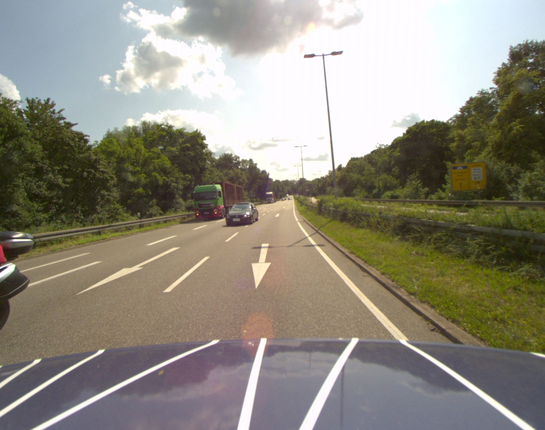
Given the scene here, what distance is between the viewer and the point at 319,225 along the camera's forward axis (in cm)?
1458

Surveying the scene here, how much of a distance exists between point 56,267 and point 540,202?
85.6 ft

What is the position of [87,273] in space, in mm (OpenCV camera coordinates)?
(-4946, 1541, 7101)

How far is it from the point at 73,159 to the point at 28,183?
402 cm

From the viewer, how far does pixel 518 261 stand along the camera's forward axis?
4.39 meters

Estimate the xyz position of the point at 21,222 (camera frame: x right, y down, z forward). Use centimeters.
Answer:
(-1225, 37, 1278)

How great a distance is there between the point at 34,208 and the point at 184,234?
7.82 m

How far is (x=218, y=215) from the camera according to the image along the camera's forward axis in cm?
2584

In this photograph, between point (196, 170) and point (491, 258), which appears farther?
point (196, 170)

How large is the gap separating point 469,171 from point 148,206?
1173 inches

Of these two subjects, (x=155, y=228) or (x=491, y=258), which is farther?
(x=155, y=228)

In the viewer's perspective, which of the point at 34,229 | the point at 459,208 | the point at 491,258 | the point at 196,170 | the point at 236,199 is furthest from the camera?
the point at 196,170

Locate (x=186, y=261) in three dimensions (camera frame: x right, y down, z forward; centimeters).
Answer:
(-254, 136, 790)

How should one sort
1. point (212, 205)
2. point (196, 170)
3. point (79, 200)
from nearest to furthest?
point (79, 200), point (212, 205), point (196, 170)

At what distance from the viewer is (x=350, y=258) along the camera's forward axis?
7.03 meters

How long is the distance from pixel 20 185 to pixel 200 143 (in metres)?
30.7

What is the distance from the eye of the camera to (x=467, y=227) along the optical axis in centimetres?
565

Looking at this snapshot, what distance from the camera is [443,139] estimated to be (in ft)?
197

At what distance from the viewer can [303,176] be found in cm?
4599

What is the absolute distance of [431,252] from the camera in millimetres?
6324

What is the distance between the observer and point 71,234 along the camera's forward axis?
12.1 metres

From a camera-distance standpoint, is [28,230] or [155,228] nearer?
[28,230]

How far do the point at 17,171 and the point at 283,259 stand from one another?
54.5 ft
